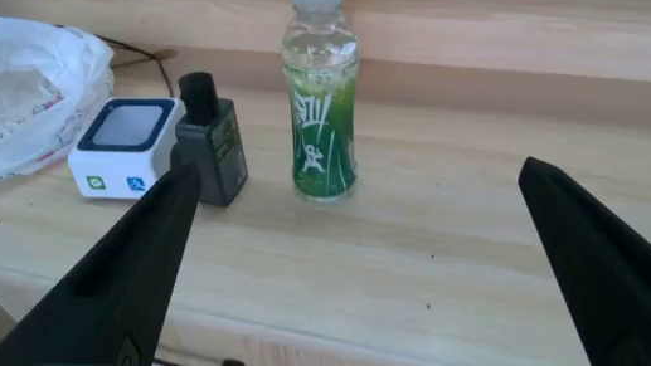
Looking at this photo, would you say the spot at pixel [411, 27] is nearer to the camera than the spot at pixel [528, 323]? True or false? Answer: false
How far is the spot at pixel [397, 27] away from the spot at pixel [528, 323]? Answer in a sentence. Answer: The estimated distance from the spot at pixel [528, 323] to the spot at pixel [397, 27] is 47.6 cm.
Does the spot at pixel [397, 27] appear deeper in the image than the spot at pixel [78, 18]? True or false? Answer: false
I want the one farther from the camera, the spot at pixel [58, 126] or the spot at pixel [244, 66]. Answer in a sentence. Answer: Between the spot at pixel [58, 126] and the spot at pixel [244, 66], the object deeper in the scene is the spot at pixel [244, 66].
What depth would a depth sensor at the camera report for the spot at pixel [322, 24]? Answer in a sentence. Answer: Seen from the camera, the spot at pixel [322, 24] lies at a depth of 33.2 cm.
